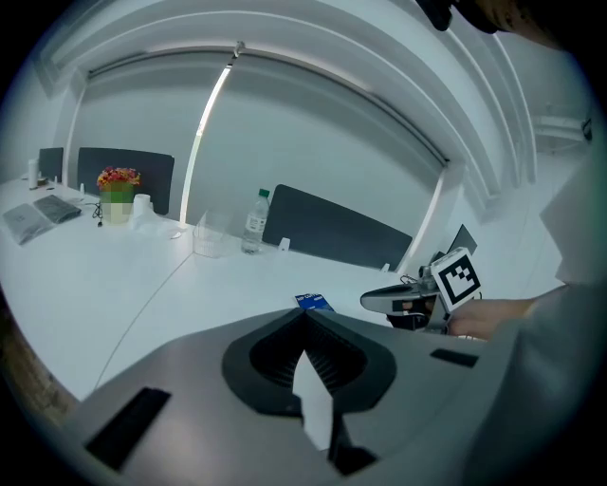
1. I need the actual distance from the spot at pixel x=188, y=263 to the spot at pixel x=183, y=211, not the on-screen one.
61.9 centimeters
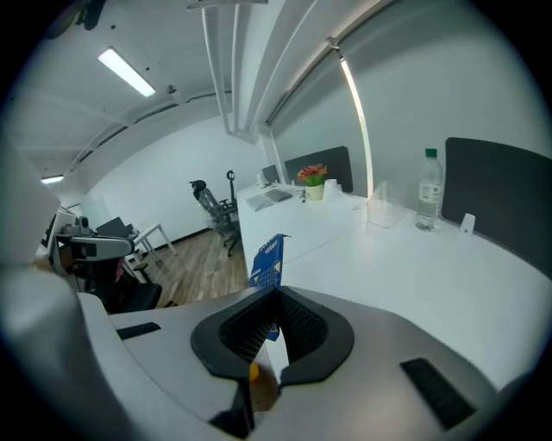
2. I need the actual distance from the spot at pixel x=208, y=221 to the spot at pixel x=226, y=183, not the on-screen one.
147.2 centimeters
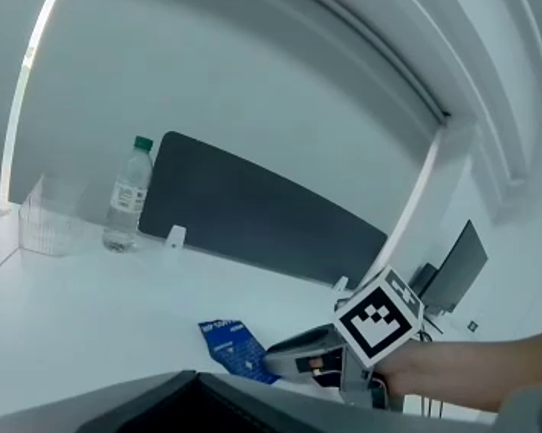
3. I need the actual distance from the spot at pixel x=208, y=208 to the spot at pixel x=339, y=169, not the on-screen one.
66.4 centimeters
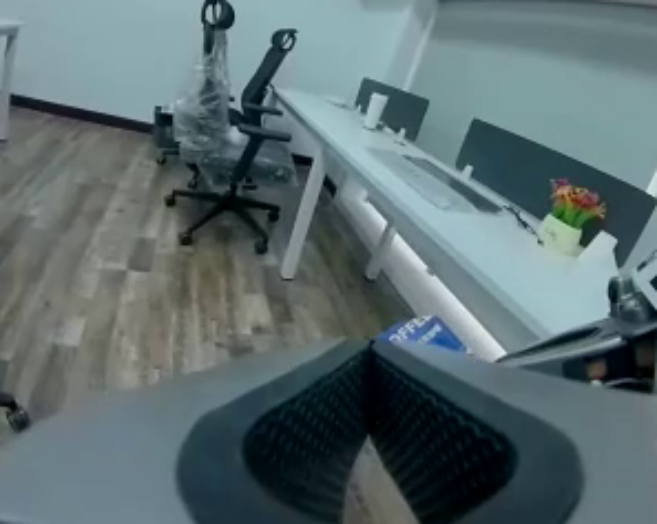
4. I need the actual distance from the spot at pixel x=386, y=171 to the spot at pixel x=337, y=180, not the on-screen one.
181.7 centimeters
